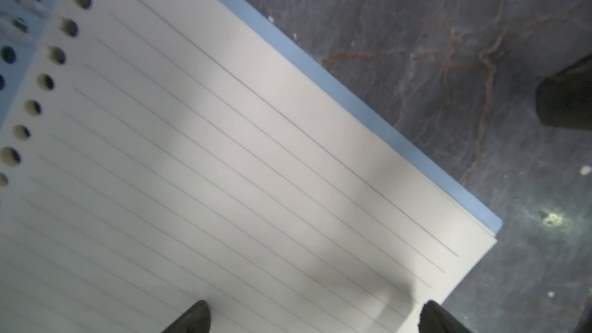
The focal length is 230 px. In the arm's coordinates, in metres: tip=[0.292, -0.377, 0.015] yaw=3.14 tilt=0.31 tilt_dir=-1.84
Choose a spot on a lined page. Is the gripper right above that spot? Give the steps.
Lined page: pixel (199, 180)
Spot straight below the gripper: (316, 297)
Error right in the picture ≈ -0.046 m
Error up in the picture ≈ 0.051 m
Picture right, in the arm's axes = (cos(yaw), sin(yaw)) = (cos(3.14), sin(3.14)) = (-1.000, 0.002)
Picture up, in the arm's axes = (-sin(yaw), cos(yaw)) = (-0.002, -1.000)
Move = error right · picture right + error up · picture up = -0.046 · (-1.000, 0.002) + 0.051 · (-0.002, -1.000) = (0.046, -0.051) m
New position = tip + move = (0.292, -0.377) + (0.046, -0.051) = (0.338, -0.428) m
Length of the move = √(0.046² + (-0.051)²) = 0.069 m
Lined up (within 0.02 m)? 0.069 ≥ 0.02, so no
